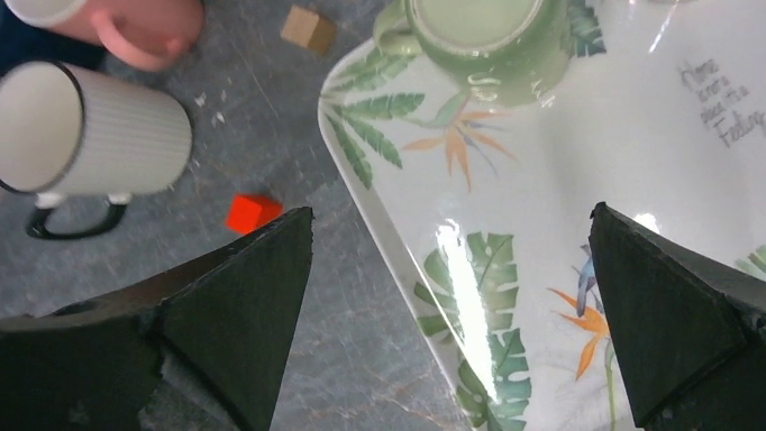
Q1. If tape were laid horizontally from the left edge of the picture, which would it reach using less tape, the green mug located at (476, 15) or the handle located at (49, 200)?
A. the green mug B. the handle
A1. B

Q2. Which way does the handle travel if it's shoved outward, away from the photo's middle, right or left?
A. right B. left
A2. B

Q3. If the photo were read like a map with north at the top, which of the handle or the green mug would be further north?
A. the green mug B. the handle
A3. A

